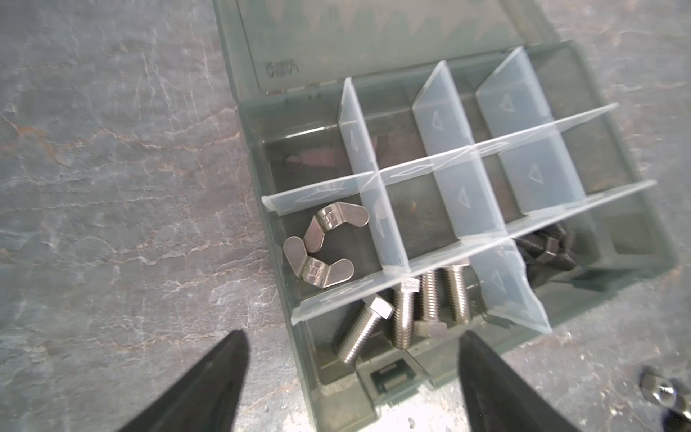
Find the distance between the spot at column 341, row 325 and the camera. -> 185 millimeters
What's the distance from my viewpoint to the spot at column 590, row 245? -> 235 millimeters
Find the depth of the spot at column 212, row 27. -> 216 millimeters
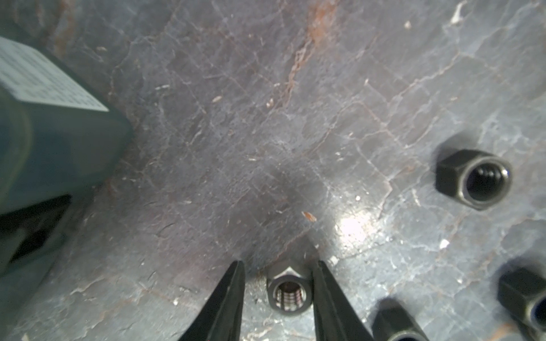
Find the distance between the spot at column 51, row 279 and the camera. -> 105 millimeters
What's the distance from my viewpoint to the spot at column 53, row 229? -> 83 millimeters
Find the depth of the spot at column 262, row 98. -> 86 millimeters
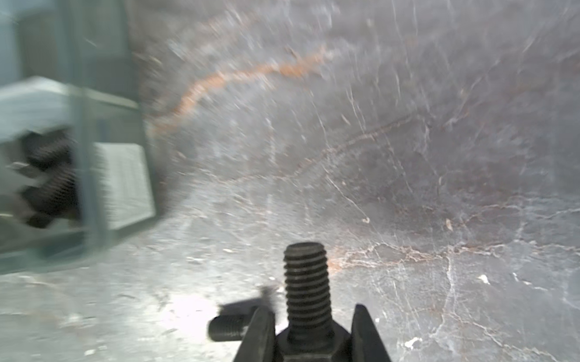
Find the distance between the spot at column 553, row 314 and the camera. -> 137 millimeters
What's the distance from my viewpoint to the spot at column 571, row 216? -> 132 millimeters
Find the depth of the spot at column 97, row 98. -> 132 millimeters
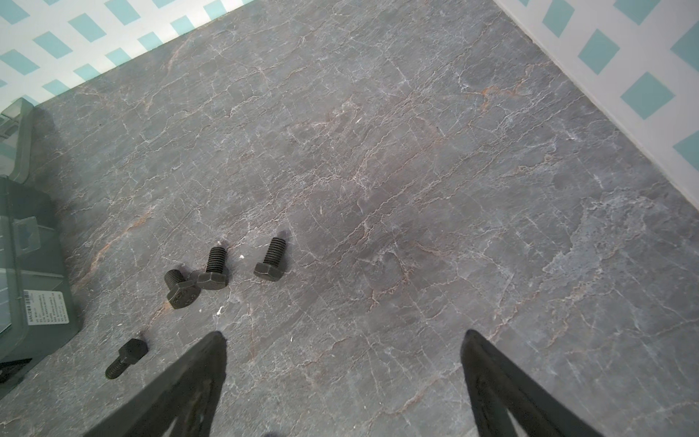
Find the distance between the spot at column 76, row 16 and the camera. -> 356 millimeters
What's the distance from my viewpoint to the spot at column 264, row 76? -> 312 millimeters
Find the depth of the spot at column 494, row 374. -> 75 millimeters
